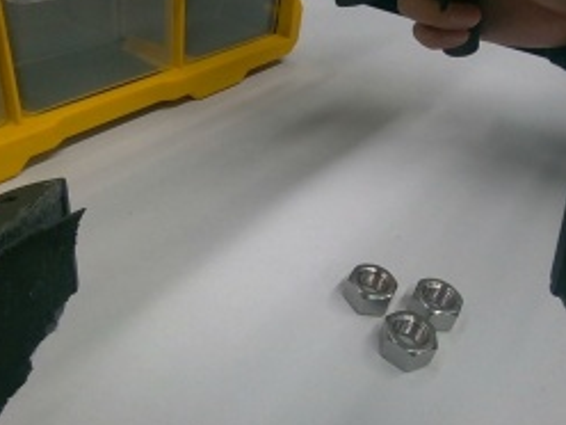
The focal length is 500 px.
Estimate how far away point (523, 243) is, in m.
0.283
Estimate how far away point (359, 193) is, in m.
0.302
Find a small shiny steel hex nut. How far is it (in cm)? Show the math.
Pixel: (434, 302)
Edges: (424, 317), (449, 287)
Apparent size = √((449 - 424)² + (317 - 287)²) = 39 px
Physical size ≈ 1.8 cm
Distance from the camera = focal length · physical size / apparent size = 500 · 1.8 / 39 = 23.1 cm
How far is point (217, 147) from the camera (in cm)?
32.5
